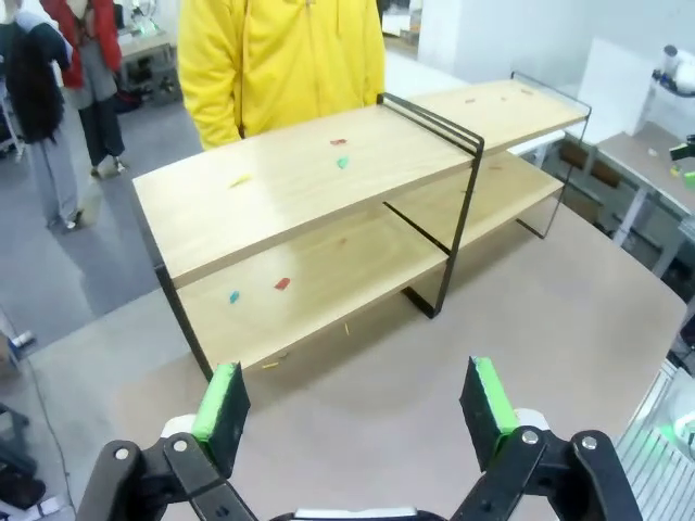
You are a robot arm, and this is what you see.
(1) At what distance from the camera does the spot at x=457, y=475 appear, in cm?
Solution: 51.5 cm
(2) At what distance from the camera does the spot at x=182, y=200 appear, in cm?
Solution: 39.7 cm
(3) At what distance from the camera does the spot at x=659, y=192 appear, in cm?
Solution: 134.7 cm
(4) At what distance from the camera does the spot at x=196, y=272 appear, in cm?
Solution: 33.1 cm
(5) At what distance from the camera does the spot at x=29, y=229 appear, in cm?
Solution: 216.8 cm
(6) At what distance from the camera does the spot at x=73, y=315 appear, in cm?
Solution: 169.3 cm
